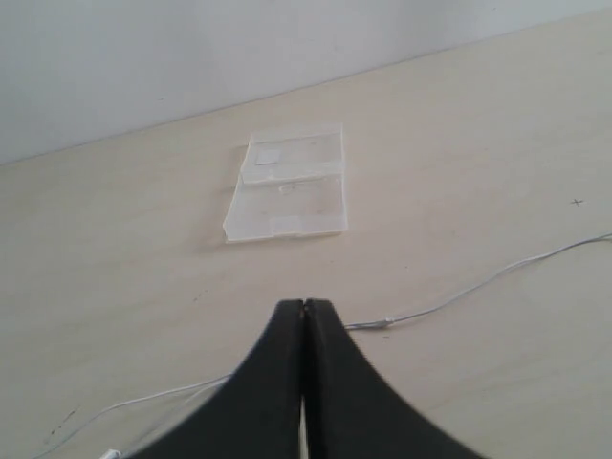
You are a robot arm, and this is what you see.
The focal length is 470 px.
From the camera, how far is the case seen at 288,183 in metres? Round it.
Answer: 0.49 m.
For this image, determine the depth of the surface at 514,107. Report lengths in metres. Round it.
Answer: 0.53 m.
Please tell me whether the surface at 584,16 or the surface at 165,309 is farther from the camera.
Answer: The surface at 584,16.
